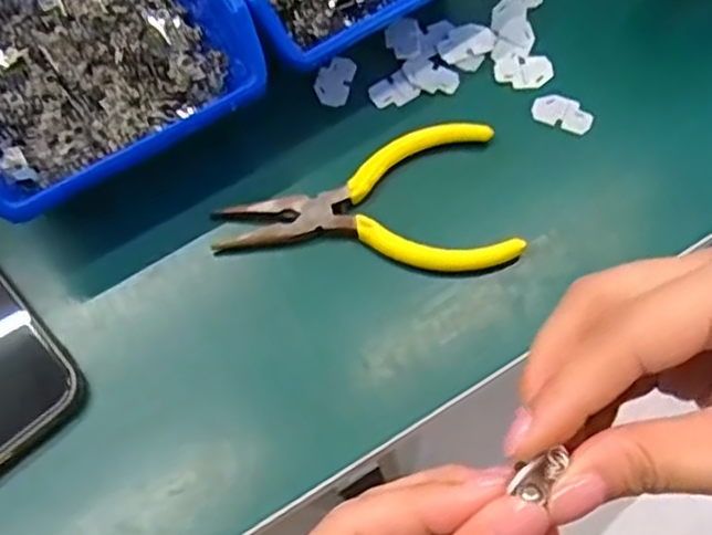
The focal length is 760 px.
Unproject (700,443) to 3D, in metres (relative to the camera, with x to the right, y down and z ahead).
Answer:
(0.086, 0.044, 0.189)

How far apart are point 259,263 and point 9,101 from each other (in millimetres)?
124

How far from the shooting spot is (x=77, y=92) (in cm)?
31.7

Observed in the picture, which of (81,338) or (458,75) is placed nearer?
(81,338)

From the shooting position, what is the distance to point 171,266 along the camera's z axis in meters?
0.31

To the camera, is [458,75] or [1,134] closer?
[1,134]

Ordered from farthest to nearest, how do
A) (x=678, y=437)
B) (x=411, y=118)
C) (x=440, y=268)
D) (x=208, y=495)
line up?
(x=411, y=118), (x=440, y=268), (x=208, y=495), (x=678, y=437)

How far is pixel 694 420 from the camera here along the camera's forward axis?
0.19 meters

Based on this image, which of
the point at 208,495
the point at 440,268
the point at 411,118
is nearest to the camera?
the point at 208,495

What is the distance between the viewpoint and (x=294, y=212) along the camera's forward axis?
31.5 cm

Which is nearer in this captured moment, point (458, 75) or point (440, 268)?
point (440, 268)

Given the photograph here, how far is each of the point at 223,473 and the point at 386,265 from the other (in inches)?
4.02

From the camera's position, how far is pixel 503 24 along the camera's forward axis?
360mm

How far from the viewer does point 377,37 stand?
1.151ft

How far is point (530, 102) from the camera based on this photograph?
13.56 inches

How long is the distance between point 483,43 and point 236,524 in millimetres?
237

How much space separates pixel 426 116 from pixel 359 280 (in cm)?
8.6

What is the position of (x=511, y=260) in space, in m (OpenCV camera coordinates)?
(0.064, -0.003, 0.310)

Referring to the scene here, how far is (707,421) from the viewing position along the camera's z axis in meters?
0.19

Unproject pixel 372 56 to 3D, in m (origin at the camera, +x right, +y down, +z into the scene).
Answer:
(0.007, -0.097, 0.350)

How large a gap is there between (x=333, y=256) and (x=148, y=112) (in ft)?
0.32

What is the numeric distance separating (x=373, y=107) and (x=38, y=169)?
145 millimetres

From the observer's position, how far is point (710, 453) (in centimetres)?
18.8
